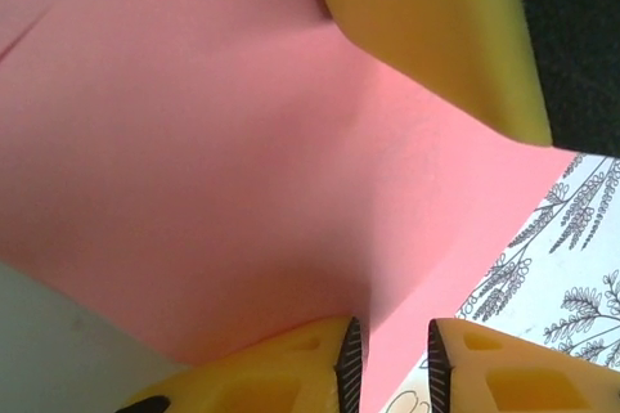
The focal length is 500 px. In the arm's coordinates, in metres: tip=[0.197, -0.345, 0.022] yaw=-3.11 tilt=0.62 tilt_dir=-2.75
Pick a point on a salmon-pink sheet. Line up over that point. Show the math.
Salmon-pink sheet: pixel (193, 161)
Where the gripper would land: (371, 320)
Gap right in the picture ≈ -0.030 m
Gap up in the picture ≈ 0.037 m
Picture right, in the arm's axes = (cos(yaw), sin(yaw)) = (cos(-3.11), sin(-3.11)) = (-1.000, -0.032)
Picture up, in the arm's axes = (-sin(yaw), cos(yaw)) = (0.032, -1.000)
Move = gap right × picture right + gap up × picture up = -0.030 × (-1.000, -0.032) + 0.037 × (0.032, -1.000) = (0.031, -0.036) m
New position = tip + move = (0.197, -0.345) + (0.031, -0.036) = (0.228, -0.381) m
Length of the move = √(0.031² + (-0.036)²) = 0.048 m
Lined up already (within 0.02 m)? 0.048 ≥ 0.02, so no
